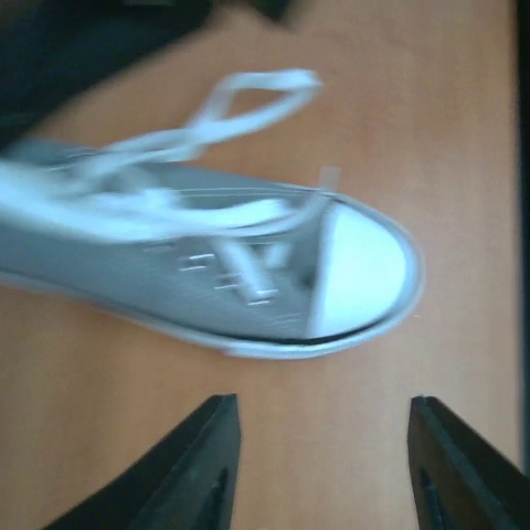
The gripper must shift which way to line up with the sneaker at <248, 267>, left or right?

left

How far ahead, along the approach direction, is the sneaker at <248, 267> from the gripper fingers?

about 10.2cm

